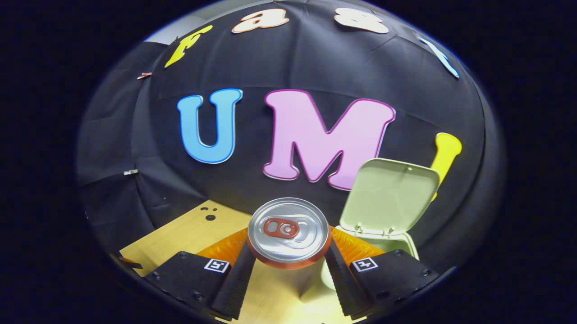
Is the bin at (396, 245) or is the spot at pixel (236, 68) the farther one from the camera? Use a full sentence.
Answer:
Of the bin at (396, 245) and the spot at pixel (236, 68), the more distant from the viewpoint is the spot at pixel (236, 68).
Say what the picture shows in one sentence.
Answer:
A fisheye view shows a gripper at a silver-topped drink can, with a pale green lidded container beside it and colourful letters on a black cloth behind.
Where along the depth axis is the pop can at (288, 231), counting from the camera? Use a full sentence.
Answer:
The range from the camera to the pop can at (288, 231) is 8.7 cm.
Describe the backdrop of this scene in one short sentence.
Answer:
The backdrop is black fabric decorated with large colourful letters.
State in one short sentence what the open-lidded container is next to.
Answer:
The open-lidded container is next to the drink can, on its right.
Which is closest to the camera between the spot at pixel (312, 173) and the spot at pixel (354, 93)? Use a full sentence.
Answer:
Of the two, the spot at pixel (312, 173) and the spot at pixel (354, 93), the one nearest the camera is the spot at pixel (354, 93).
